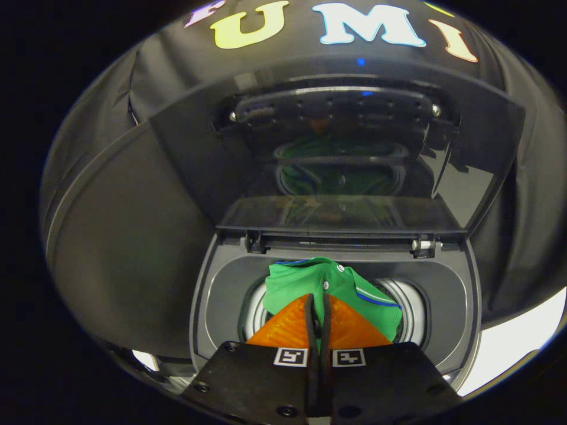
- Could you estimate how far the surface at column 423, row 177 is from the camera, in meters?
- around 0.137 meters
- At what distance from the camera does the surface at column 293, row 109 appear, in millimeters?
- around 127 millimeters
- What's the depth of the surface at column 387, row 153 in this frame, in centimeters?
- around 13.3 centimeters
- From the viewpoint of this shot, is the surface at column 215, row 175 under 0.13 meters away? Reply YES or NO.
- NO
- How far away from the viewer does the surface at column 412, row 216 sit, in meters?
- around 0.170 meters
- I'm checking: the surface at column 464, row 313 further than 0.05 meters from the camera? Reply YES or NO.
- YES
